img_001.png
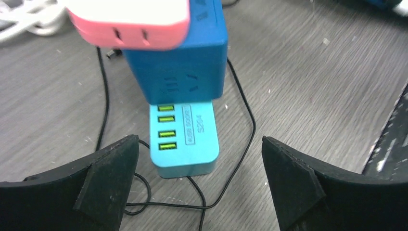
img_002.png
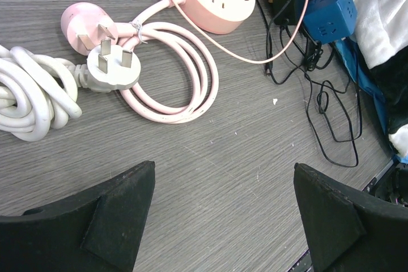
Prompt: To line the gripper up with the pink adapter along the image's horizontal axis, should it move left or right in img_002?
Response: left

